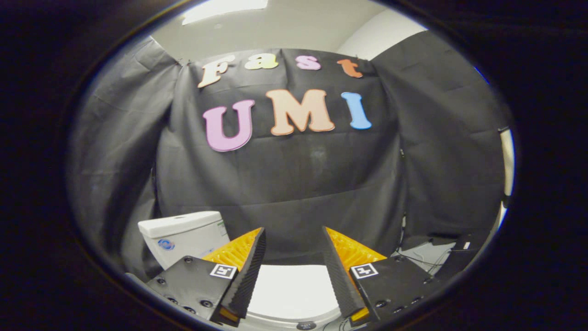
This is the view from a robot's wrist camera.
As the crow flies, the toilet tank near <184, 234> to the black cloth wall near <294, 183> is 559 mm.
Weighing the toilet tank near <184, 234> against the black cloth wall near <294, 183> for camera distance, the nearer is the toilet tank.
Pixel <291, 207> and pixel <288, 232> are 161 mm apart.
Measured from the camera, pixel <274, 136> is 737 mm away.
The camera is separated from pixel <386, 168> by 824 mm.
